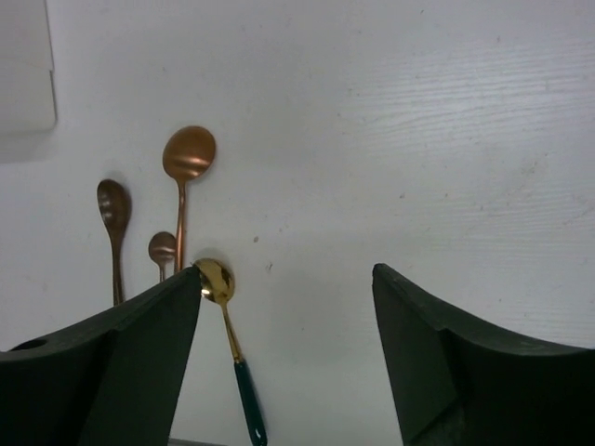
### If the camera had to face the copper spoon near (189, 152) squarely, which way would it rotate, left or right?
left

### Counting pixel columns from the left edge, does the gold spoon near (162, 245) come after the middle column?
no

### If a loop walks image rows from top to bottom, which of the teal handle near (253, 413) or the gold spoon near (162, 245) does it hit last?
the teal handle

### Which is safer from a crop that removes the bottom part of the photo, the gold spoon near (162, 245) or the teal handle near (253, 413)?
the gold spoon

### To separate the gold spoon near (162, 245) from the gripper, is it good advice to move the gold spoon near (162, 245) toward the camera image's left?
yes

